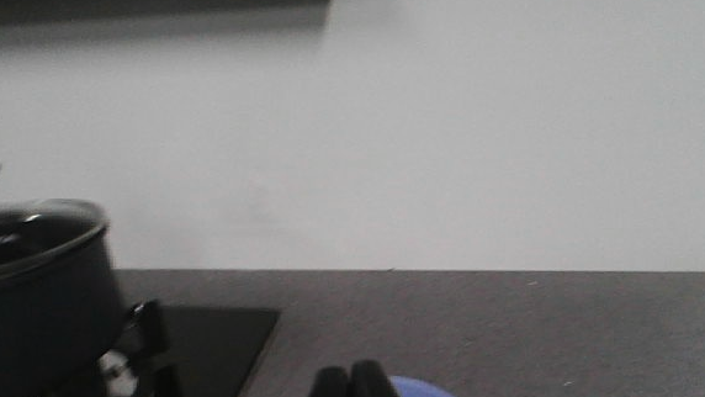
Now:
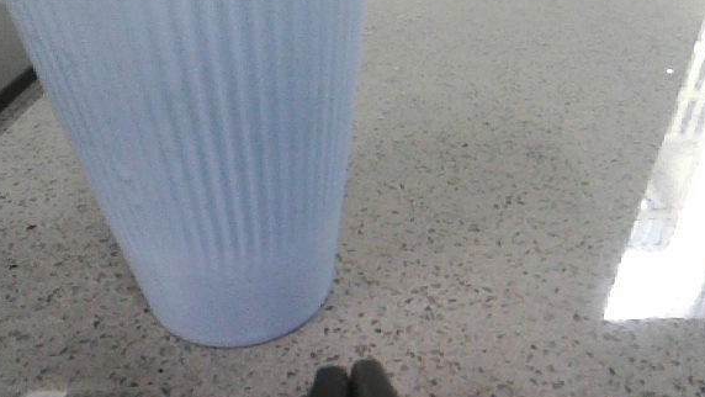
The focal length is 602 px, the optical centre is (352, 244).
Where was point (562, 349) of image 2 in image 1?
out of view
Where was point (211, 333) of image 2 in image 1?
out of view
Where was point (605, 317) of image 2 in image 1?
out of view
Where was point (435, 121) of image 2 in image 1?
out of view
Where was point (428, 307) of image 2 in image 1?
out of view
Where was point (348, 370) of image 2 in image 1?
on the gripper
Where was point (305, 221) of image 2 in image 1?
out of view
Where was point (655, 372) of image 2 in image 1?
out of view
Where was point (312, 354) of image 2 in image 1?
out of view
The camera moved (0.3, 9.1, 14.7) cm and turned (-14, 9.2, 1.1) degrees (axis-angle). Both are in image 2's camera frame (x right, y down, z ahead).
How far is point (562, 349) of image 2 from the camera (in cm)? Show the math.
In image 1: out of view, so can't triangulate
Depth ≈ 17.0 cm
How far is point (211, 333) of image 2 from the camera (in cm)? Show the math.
In image 1: out of view, so can't triangulate
Depth ≈ 16.6 cm
